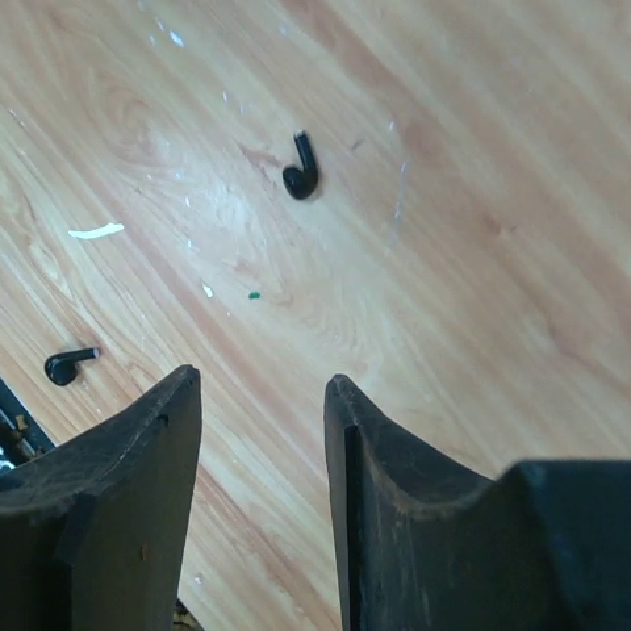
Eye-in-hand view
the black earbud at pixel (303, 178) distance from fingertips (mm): 143
